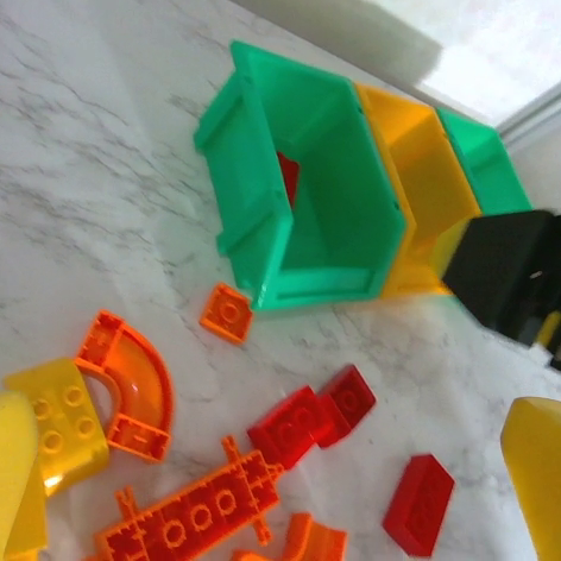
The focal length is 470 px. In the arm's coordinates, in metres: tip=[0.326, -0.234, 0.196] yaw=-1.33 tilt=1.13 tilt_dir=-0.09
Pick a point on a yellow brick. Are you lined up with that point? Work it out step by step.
Yellow brick: at (65, 420)
Where the gripper would land, going straight down: (65, 480)
Gap right in the picture ≈ -0.007 m
Gap up in the picture ≈ 0.025 m
Picture right, in the arm's axes = (cos(yaw), sin(yaw)) = (cos(-1.33), sin(-1.33)) = (0.238, -0.971)
Picture up, in the arm's axes = (-sin(yaw), cos(yaw)) = (0.971, 0.238)
Move = gap right × picture right + gap up × picture up = -0.007 × (0.238, -0.971) + 0.025 × (0.971, 0.238) = (0.023, 0.013) m
New position = tip + move = (0.326, -0.234) + (0.023, 0.013) = (0.349, -0.221) m
Distance to move = √(0.023² + 0.013²) = 0.026 m
Lined up (within 0.02 m)? 0.026 ≥ 0.02, so no
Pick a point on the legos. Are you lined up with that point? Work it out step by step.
Legos: at (208, 503)
Where the gripper would land, going straight down: (65, 480)
Gap right in the picture ≈ 0.074 m
Gap up in the picture ≈ -0.007 m
Picture right, in the arm's axes = (cos(yaw), sin(yaw)) = (cos(-1.33), sin(-1.33)) = (0.238, -0.971)
Picture up, in the arm's axes = (-sin(yaw), cos(yaw)) = (0.971, 0.238)
Move = gap right × picture right + gap up × picture up = 0.074 × (0.238, -0.971) + (-0.007) × (0.971, 0.238) = (0.011, -0.074) m
New position = tip + move = (0.326, -0.234) + (0.011, -0.074) = (0.337, -0.308) m
Distance to move = √(0.011² + (-0.074)²) = 0.075 m
Lined up (within 0.02 m)? 0.075 ≥ 0.02, so no
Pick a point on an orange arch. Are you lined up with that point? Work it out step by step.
Orange arch: at (130, 376)
Where the gripper would land, going straight down: (65, 480)
Gap right in the picture ≈ 0.023 m
Gap up in the picture ≈ 0.055 m
Picture right, in the arm's axes = (cos(yaw), sin(yaw)) = (cos(-1.33), sin(-1.33)) = (0.238, -0.971)
Picture up, in the arm's axes = (-sin(yaw), cos(yaw)) = (0.971, 0.238)
Move = gap right × picture right + gap up × picture up = 0.023 × (0.238, -0.971) + 0.055 × (0.971, 0.238) = (0.059, -0.009) m
New position = tip + move = (0.326, -0.234) + (0.059, -0.009) = (0.385, -0.243) m
Distance to move = √(0.059² + (-0.009)²) = 0.060 m
Lined up (within 0.02 m)? 0.060 ≥ 0.02, so no
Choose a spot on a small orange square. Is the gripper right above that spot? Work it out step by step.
Small orange square: at (227, 313)
Where the gripper would land, going straight down: (65, 480)
Gap right in the picture ≈ 0.083 m
Gap up in the picture ≈ 0.110 m
Picture right, in the arm's axes = (cos(yaw), sin(yaw)) = (cos(-1.33), sin(-1.33)) = (0.238, -0.971)
Picture up, in the arm's axes = (-sin(yaw), cos(yaw)) = (0.971, 0.238)
Move = gap right × picture right + gap up × picture up = 0.083 × (0.238, -0.971) + 0.110 × (0.971, 0.238) = (0.127, -0.054) m
New position = tip + move = (0.326, -0.234) + (0.127, -0.054) = (0.453, -0.288) m
Distance to move = √(0.127² + (-0.054)²) = 0.138 m
Lined up (within 0.02 m)? 0.138 ≥ 0.02, so no
